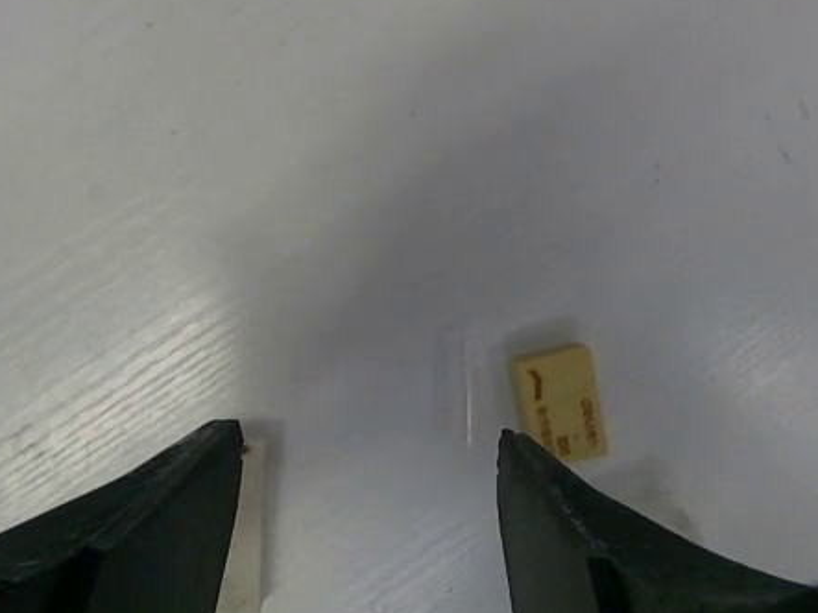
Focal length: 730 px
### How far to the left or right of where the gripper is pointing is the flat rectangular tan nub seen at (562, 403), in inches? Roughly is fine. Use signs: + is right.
2

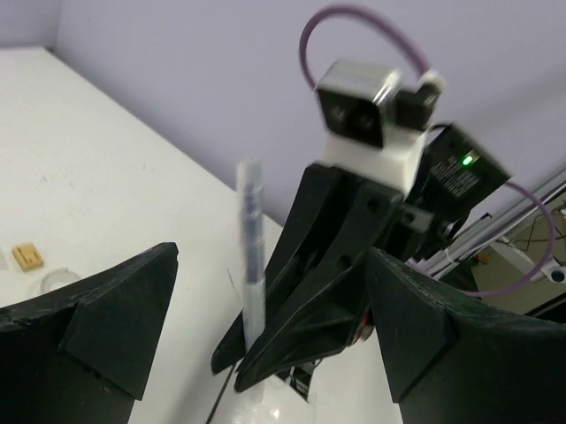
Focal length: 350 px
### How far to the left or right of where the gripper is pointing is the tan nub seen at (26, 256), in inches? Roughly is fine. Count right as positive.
-12

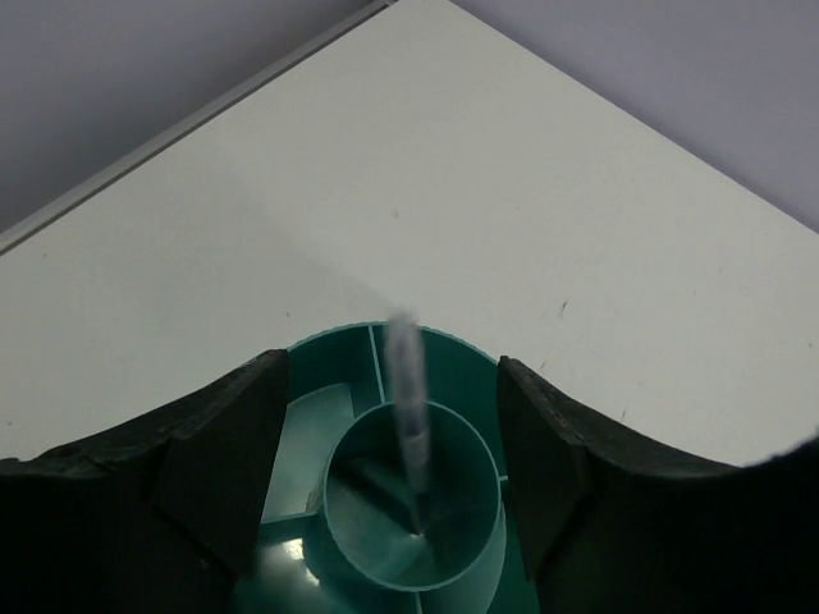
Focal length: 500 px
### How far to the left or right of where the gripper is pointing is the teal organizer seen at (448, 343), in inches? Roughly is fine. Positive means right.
1

